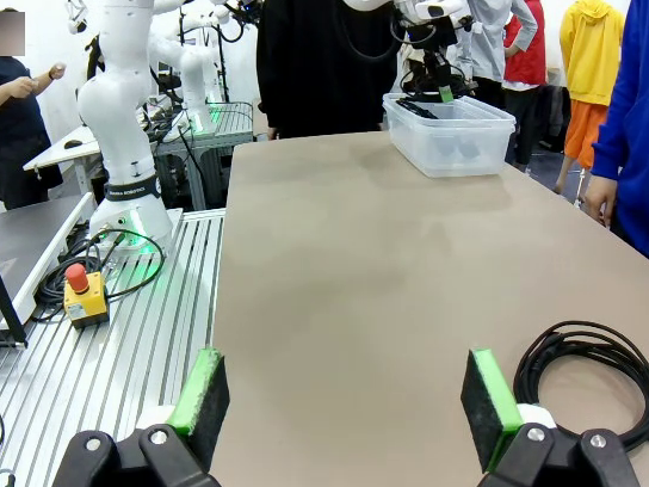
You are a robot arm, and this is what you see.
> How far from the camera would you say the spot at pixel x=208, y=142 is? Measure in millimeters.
1902 mm.
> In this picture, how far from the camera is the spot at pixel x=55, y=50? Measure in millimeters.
2757 mm.
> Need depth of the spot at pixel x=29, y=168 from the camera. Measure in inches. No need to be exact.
64 in.
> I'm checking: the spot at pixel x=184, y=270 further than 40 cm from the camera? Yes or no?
Yes.
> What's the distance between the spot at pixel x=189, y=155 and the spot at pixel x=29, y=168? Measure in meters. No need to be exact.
0.78 m.
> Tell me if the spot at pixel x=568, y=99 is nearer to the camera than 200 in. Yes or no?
Yes.
